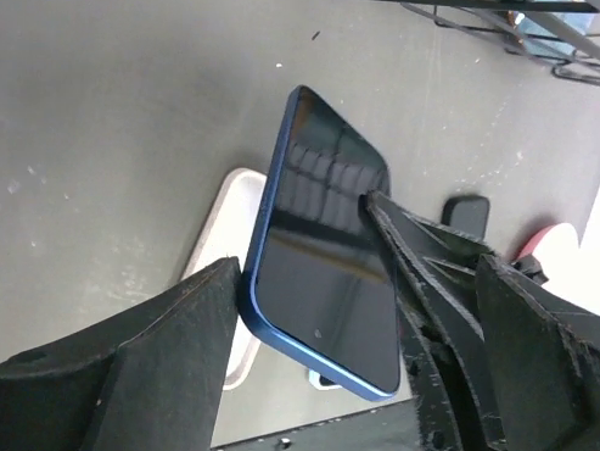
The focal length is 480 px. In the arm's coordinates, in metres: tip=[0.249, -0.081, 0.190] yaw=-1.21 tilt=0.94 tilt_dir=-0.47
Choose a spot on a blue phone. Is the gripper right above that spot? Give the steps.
Blue phone: at (317, 294)
Going straight down, the gripper lands at: (296, 242)
Gap right in the picture ≈ -0.001 m
Gap up in the picture ≈ -0.016 m
Picture right, in the arm's axes = (cos(yaw), sin(yaw)) = (cos(-1.21), sin(-1.21)) = (0.353, -0.936)
Picture up, in the arm's axes = (-sin(yaw), cos(yaw)) = (0.936, 0.353)
Move = gap right * picture right + gap up * picture up = -0.001 * (0.353, -0.936) + (-0.016) * (0.936, 0.353) = (-0.015, -0.005) m
Target = tip + move = (0.249, -0.081) + (-0.015, -0.005) = (0.234, -0.086) m
Length of the move = sqrt((-0.015)^2 + (-0.005)^2) = 0.016 m
Lined up (within 0.02 m)? 0.016 < 0.02, so yes
